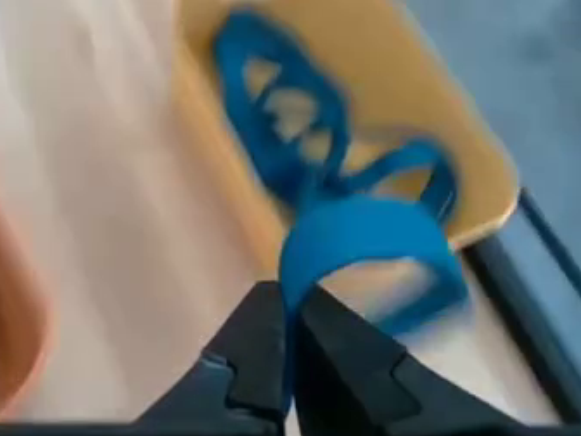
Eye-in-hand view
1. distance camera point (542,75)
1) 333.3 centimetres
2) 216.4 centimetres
2
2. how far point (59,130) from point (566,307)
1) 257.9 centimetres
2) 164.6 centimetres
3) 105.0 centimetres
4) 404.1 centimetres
2
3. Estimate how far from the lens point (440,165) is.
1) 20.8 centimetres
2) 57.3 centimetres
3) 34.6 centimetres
3
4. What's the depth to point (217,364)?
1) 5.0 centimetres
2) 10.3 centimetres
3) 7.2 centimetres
3
